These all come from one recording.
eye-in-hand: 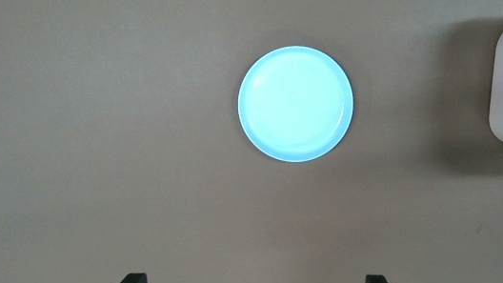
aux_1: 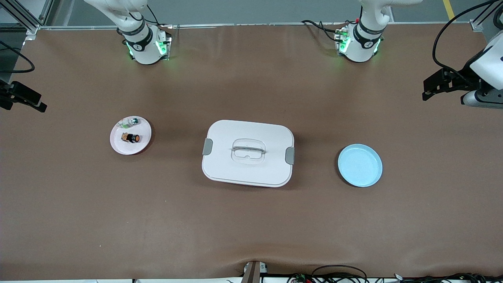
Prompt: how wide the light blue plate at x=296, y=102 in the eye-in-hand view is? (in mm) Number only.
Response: 186

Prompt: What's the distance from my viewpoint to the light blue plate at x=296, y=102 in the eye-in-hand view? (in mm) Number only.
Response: 609

